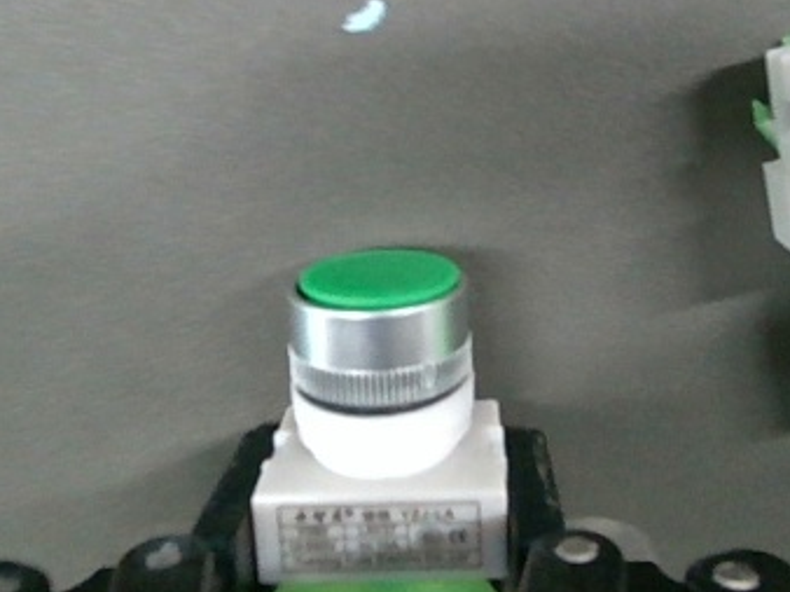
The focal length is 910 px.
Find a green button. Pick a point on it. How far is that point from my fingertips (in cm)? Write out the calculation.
Where the fingertips would meet: at (394, 521), depth ≈ 16.4 cm
Green button: at (368, 279), depth ≈ 13.7 cm
Forward = object depth - fingertip depth = 13.7 - 16.4 = -2.7 cm
Right of the fingertips ≈ -0.2 cm
Down from the fingertips ≈ -4.7 cm
Total distance = sqrt(forward^2 + right^2 + down^2) = sqrt((-2.7)^2 + (-0.2)^2 + (-4.7)^2) = 5.4 cm
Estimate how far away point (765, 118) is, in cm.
14.5
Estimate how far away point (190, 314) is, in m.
0.15
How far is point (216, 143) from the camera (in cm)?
14.4
